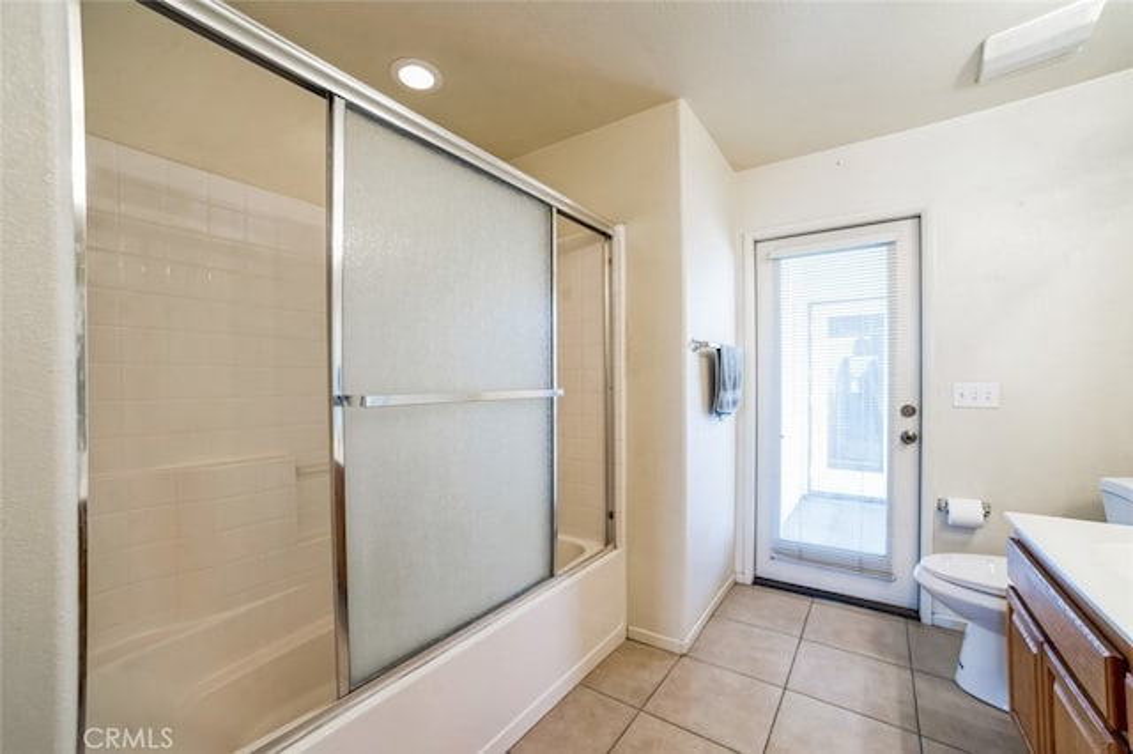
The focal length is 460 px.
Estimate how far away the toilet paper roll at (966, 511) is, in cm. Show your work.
Endpoints: (946, 513), (986, 513)
True span ≈ 18.2 cm
Apparent span = 986 − 946 = 40 px
Depth = focal length × true span / apparent span = 460 × 18.2 / 40 = 209.3 cm
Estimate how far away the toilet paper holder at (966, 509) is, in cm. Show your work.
Endpoints: (937, 509), (990, 509)
True span ≈ 25.3 cm
Apparent span = 990 − 937 = 53 px
Depth = focal length × true span / apparent span = 460 × 25.3 / 53 = 219.6 cm
